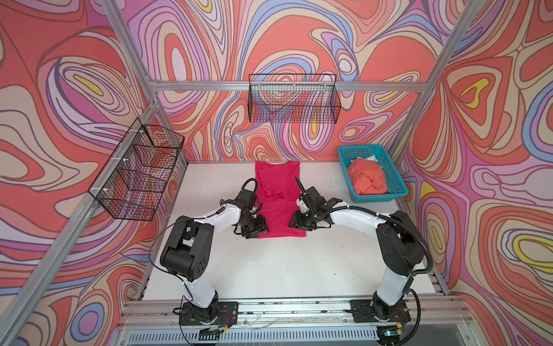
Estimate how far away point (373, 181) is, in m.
1.06
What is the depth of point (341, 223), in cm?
64.5
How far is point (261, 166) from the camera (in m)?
1.21
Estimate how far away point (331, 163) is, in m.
1.25
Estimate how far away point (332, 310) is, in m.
0.76
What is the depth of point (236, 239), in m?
0.93
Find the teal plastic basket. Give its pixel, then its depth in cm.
(346, 154), 120.6 cm
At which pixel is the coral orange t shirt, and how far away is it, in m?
(367, 178), 1.071 m
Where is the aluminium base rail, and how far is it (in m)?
(324, 322), 0.732 m
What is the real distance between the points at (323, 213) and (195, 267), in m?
0.40
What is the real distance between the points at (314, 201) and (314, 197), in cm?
1.5
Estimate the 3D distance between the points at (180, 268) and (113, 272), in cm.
43.4
